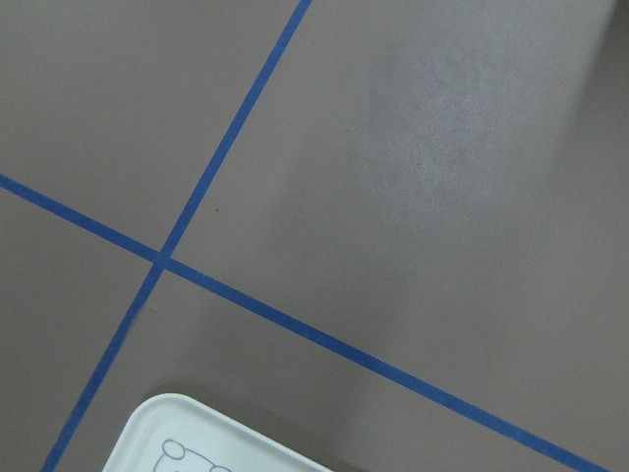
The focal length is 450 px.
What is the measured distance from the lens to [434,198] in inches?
14.76

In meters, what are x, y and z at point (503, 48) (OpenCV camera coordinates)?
(0.165, -0.163, 0.397)

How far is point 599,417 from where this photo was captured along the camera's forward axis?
1.119 feet

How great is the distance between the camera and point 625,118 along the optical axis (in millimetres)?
382

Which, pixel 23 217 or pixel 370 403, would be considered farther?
pixel 23 217

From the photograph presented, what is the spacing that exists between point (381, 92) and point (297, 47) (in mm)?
86

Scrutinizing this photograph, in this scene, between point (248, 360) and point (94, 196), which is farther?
point (94, 196)

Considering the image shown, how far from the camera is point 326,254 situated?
369 millimetres

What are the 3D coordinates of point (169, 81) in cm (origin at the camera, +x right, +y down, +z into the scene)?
(-12.9, -13.6, 40.1)

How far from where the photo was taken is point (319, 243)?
371 mm

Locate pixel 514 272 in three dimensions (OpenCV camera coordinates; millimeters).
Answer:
(159, 31, 362)

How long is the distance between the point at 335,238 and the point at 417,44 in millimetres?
188

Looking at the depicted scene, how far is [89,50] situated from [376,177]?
0.283 m

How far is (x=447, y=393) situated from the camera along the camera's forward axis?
0.348 m

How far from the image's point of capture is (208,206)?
38.0cm

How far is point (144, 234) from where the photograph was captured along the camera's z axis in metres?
0.377

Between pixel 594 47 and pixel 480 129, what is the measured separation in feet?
0.420

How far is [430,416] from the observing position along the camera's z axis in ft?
1.132

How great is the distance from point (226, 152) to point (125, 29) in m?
0.153

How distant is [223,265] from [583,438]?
12.03 inches
